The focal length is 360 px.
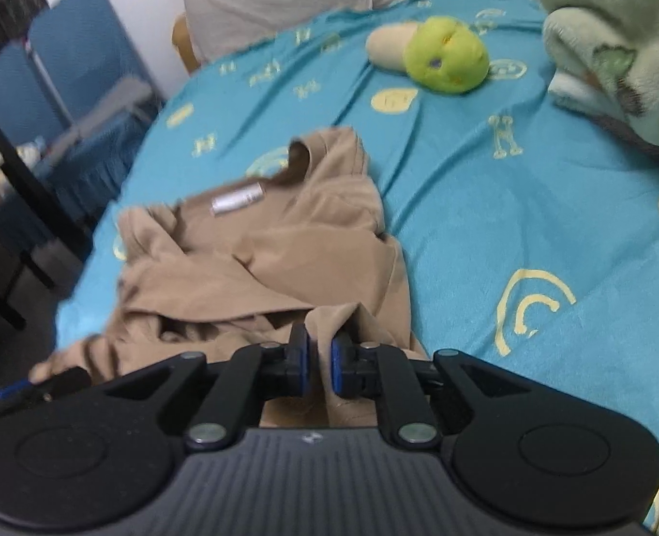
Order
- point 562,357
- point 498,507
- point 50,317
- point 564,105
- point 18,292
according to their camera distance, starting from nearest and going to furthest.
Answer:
point 498,507
point 562,357
point 564,105
point 50,317
point 18,292

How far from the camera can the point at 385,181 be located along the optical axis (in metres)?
0.314

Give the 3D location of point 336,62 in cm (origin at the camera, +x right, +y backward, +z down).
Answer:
(1.4, -55.9, -35.9)

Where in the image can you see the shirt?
(259, 254)

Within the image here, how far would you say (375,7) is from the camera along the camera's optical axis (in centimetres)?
76.3

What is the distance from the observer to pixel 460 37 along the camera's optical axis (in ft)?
1.238

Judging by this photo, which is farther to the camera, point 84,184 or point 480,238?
point 84,184

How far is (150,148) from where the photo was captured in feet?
2.015

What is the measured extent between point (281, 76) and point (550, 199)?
1.600ft

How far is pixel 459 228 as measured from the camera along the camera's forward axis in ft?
0.870

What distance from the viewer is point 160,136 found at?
628 mm

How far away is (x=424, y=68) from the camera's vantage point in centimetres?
40.8

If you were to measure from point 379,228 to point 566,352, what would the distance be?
0.493 feet

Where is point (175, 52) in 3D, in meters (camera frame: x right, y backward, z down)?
(-0.535, -1.013, -0.750)

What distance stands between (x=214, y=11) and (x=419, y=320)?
0.991 metres

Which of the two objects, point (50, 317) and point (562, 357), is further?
point (50, 317)

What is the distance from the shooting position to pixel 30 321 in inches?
43.90

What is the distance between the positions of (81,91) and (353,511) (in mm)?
1507
